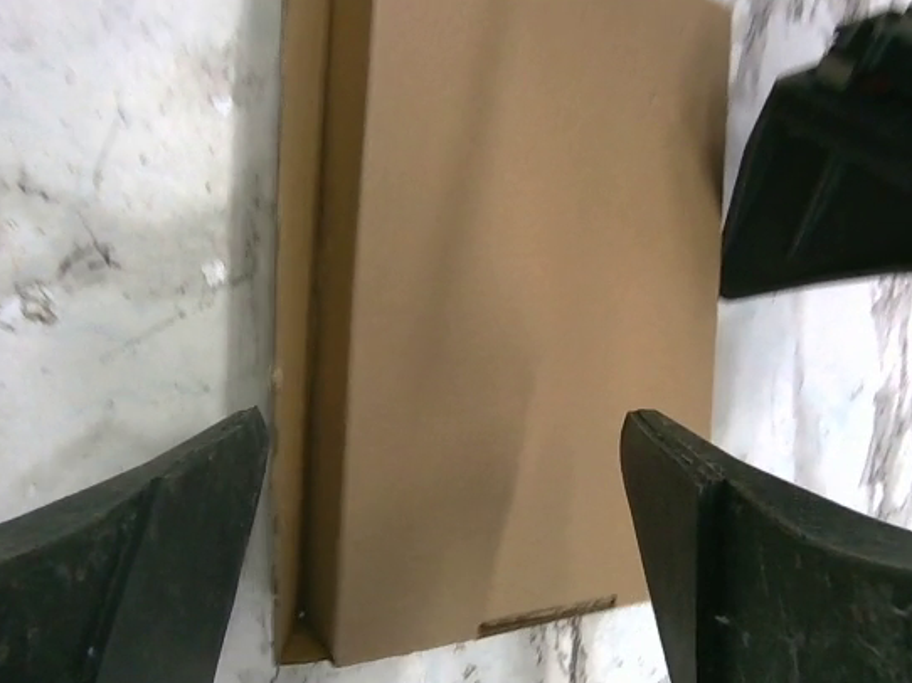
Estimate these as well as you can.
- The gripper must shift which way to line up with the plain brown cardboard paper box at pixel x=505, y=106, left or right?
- Right.
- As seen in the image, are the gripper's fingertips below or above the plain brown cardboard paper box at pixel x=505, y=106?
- Below.
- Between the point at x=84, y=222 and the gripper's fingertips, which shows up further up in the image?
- The point at x=84, y=222.
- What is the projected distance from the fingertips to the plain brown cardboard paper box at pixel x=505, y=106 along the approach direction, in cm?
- Roughly 8.1 cm.
